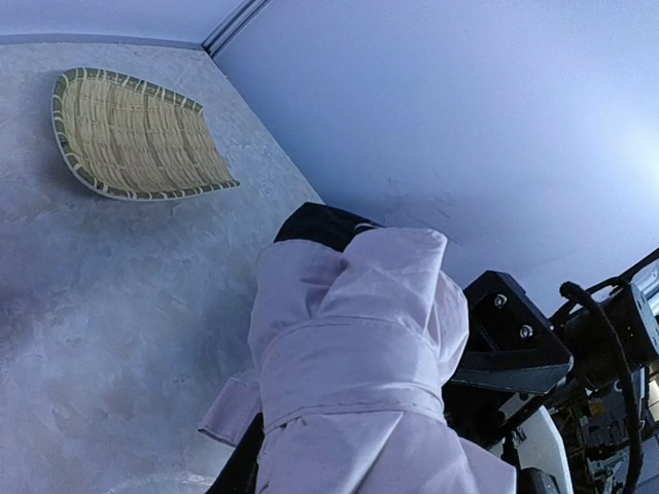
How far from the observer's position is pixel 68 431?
6.47 inches

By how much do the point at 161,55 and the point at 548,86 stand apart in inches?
25.64

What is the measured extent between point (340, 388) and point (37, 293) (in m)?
0.234

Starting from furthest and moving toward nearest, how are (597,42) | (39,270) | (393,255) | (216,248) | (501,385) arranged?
(597,42), (216,248), (39,270), (501,385), (393,255)

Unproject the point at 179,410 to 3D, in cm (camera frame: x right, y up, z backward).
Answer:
(-11.3, -12.2, -23.9)

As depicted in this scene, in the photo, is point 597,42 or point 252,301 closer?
point 252,301

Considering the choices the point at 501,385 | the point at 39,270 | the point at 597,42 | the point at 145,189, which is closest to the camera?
the point at 501,385

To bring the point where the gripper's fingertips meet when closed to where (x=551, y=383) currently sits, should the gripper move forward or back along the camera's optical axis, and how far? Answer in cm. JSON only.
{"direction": "forward", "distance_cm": 4.9}

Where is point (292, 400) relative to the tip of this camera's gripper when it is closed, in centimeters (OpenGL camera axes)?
(-1.0, 1.7, 1.8)

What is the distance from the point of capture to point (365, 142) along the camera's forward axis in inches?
26.09

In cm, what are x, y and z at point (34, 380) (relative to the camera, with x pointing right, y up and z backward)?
(-18.5, -8.3, -16.3)

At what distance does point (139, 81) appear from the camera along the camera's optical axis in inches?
13.30

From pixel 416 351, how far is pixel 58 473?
0.220 meters

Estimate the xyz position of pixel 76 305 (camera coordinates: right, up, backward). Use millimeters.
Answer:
(-182, -41, -215)

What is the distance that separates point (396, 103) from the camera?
2.026 feet

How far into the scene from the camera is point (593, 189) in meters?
0.566

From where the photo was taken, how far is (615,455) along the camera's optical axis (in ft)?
6.887

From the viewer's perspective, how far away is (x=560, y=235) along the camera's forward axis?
24.40 inches

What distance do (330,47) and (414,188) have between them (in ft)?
1.023

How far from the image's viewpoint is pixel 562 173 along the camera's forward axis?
57.6 centimetres

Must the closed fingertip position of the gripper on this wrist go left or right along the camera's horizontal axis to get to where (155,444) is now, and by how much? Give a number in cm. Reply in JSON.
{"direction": "left", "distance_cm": 4.2}

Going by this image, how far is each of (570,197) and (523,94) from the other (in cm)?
21.5

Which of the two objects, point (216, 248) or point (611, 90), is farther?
point (611, 90)

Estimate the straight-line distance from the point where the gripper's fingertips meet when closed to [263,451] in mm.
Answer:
29

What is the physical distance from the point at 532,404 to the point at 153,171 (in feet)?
1.209

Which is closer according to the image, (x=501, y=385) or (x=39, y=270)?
(x=501, y=385)

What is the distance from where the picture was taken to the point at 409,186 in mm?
672
